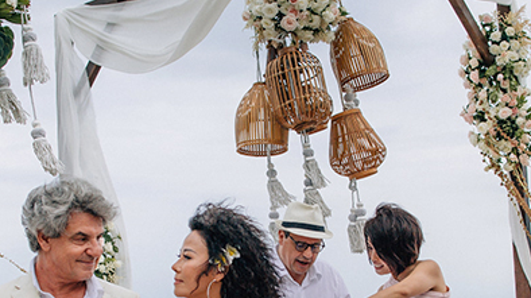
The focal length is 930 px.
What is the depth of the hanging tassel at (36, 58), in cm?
480.9
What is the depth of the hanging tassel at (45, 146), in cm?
505.9
